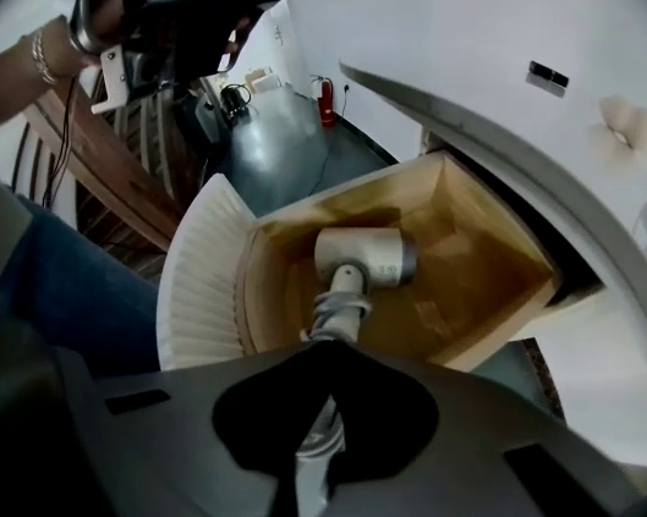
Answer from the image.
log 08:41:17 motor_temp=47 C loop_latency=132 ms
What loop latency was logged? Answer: The logged loop latency was 132 ms.
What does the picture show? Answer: It shows a wrist or gripper camera's view of an open wooden drawer with a hair dryer in it.
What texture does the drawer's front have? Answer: It has a ridged, fluted texture.
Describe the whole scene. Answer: A wooden drawer with a white ridged front is pulled open, and a pale hair dryer with its cord wrapped around the handle is in it. A person in blue jeans is at the left, with an arm wearing a bracelet near the top. In the background there is a grey floor, white walls and a red fire extinguisher.
delta depth point 429,169 vs the drawer at pixel 503,248? Give it in inches. Answer: 1.8 inches.
